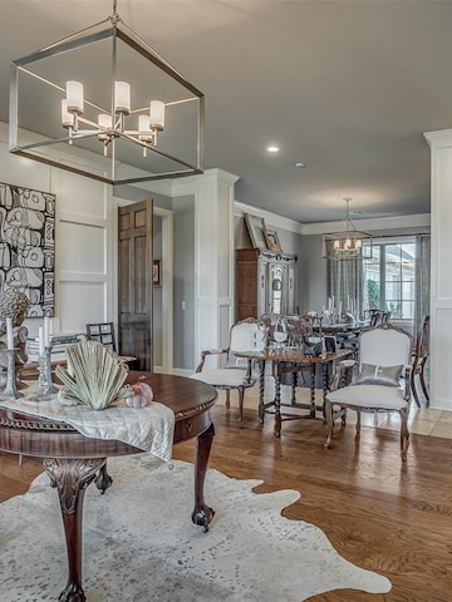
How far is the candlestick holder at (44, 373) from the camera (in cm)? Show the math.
Endpoints: (48, 346), (39, 401)
Actual size ≈ 25.4 cm
Size in pixels = √((48 − 39)² + (401 − 346)²) = 56 px
Focal length ≈ 430 px
Depth = focal length × actual size ÷ size in pixels = 430 × 25.4 ÷ 56 = 195.0 cm
